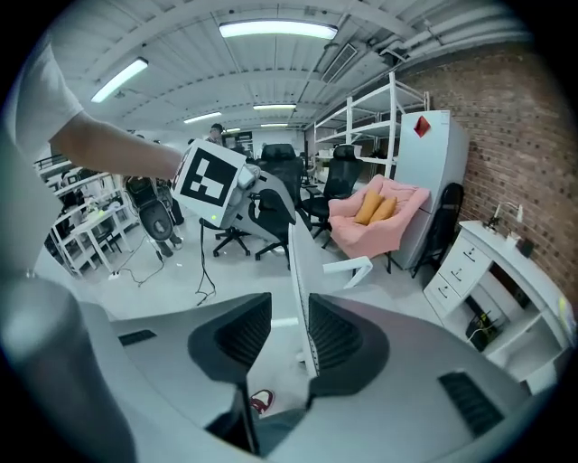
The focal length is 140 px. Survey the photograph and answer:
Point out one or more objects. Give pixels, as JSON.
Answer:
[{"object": "white cabinet", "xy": [433, 172]}, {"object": "red diamond sticker", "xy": [420, 126]}]

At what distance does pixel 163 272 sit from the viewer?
1.188m

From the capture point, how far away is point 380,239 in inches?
36.33

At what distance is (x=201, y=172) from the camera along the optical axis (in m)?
0.134

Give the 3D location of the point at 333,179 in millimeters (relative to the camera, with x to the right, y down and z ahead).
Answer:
(599, -632, 1718)

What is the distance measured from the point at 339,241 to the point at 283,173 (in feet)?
2.904

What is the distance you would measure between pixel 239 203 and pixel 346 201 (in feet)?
4.250

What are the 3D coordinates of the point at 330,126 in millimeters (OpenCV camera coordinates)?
(1096, -2664, 3059)

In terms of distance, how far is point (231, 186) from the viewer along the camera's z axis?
0.162 metres

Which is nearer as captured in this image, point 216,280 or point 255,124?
point 216,280

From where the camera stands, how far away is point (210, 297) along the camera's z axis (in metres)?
1.005

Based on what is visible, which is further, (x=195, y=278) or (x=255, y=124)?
(x=255, y=124)

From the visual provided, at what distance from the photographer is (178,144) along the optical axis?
3.441m

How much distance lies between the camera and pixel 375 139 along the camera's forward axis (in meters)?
1.928

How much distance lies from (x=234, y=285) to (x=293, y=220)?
1.158 m

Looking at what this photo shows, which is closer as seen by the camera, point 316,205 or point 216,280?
point 216,280

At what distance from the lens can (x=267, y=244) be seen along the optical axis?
1.658 metres

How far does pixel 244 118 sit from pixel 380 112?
14.708ft
